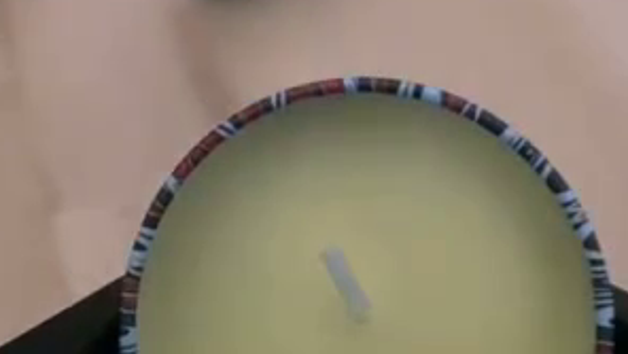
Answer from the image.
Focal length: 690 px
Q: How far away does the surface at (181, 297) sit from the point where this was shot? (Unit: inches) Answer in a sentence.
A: Relative to the camera, the surface at (181, 297) sits at a depth of 3.3 in.
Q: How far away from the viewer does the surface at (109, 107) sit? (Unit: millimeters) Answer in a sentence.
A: In this image, the depth of the surface at (109, 107) is roughly 380 mm.
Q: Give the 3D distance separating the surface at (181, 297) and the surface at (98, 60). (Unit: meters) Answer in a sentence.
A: The actual distance between the surface at (181, 297) and the surface at (98, 60) is close to 0.339 m.
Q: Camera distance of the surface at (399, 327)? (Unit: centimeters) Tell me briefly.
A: The depth of the surface at (399, 327) is 8.3 cm.
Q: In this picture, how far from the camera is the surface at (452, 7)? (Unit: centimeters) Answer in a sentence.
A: The surface at (452, 7) has a depth from the camera of 21.7 cm.
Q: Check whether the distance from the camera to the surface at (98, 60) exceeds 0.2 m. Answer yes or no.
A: Yes.
